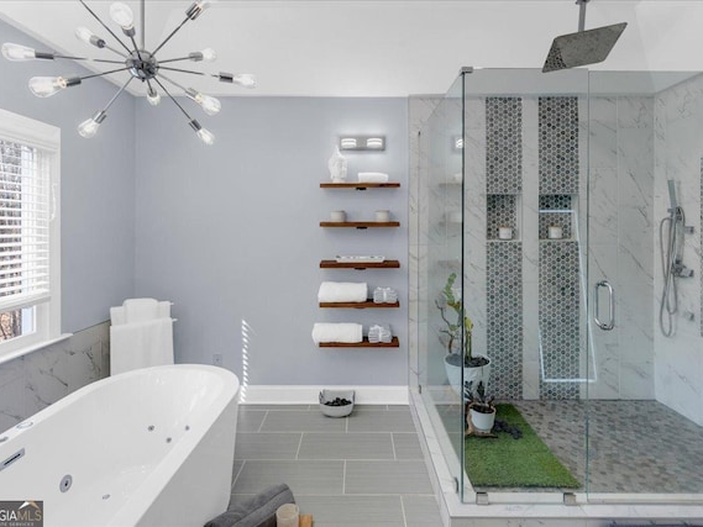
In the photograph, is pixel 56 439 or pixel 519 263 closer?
pixel 56 439

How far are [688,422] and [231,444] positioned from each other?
244 cm

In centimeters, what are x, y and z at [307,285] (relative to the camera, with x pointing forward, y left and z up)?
(368, 38, -19)

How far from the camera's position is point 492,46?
3083 millimetres

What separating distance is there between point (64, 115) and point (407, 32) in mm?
2394

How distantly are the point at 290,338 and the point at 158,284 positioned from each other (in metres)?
1.23

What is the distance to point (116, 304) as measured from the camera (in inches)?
137

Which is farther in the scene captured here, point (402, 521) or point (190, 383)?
point (190, 383)

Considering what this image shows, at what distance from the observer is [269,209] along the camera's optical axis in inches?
144

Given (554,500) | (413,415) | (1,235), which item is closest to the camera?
(554,500)

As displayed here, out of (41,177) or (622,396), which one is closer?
(622,396)

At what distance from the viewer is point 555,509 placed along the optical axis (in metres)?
2.01

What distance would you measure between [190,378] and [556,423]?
2.27m

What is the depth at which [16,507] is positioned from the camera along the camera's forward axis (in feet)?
5.89

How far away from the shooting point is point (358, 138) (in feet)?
11.7

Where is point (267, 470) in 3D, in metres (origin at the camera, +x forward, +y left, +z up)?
(2.64, 0.52, -1.28)

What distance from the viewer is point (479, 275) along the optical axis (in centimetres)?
250

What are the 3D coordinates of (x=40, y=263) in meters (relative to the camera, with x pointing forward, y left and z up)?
(2.76, 1.99, 0.00)

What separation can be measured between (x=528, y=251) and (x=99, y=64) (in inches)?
126

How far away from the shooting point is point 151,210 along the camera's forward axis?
3.69m

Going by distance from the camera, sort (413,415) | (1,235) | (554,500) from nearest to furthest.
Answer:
(554,500) < (1,235) < (413,415)

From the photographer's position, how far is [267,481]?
2525mm

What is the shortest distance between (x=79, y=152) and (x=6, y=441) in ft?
6.56
